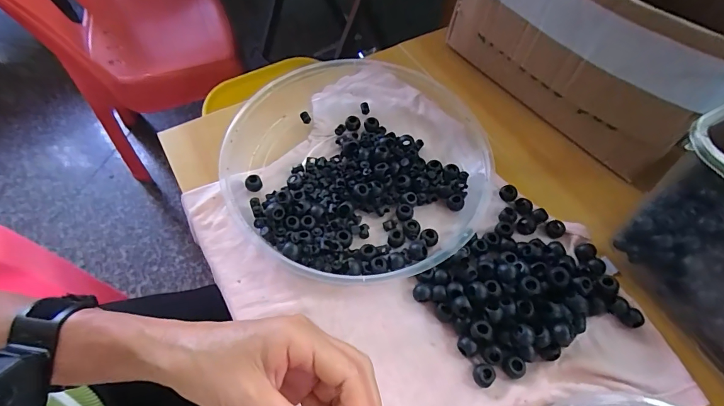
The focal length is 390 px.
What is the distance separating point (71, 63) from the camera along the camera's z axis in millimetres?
647

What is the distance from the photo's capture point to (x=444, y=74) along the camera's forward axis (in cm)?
47.2

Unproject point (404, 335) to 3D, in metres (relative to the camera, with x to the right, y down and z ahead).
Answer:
(0.033, 0.103, 0.299)

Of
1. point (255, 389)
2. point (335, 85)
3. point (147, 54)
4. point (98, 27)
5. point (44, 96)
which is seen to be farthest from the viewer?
point (44, 96)

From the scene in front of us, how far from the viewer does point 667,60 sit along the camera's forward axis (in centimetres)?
29.6

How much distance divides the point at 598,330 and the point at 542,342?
0.186ft

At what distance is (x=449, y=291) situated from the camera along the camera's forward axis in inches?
11.83

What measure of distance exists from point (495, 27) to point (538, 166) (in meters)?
0.149

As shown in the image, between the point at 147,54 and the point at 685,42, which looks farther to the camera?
the point at 147,54

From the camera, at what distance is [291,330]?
22.5 centimetres

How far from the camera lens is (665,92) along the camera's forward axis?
1.022 feet

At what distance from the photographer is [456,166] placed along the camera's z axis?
0.368m

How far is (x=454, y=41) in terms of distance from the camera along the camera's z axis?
0.469 meters

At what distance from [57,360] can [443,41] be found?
1.587 ft

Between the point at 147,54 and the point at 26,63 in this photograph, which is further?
the point at 26,63

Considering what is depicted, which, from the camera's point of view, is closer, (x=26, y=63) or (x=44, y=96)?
(x=44, y=96)

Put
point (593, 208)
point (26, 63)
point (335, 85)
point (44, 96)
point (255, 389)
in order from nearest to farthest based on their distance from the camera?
point (255, 389)
point (593, 208)
point (335, 85)
point (44, 96)
point (26, 63)

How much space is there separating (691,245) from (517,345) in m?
0.147

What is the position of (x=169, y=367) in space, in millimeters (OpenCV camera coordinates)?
(-109, 93, 219)

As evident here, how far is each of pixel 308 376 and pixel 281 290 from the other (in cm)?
8.5

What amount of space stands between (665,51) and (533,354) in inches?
9.86

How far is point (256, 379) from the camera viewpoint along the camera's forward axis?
0.211 metres

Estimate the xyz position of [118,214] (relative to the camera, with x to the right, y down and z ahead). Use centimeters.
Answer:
(-58.0, 2.8, 91.6)
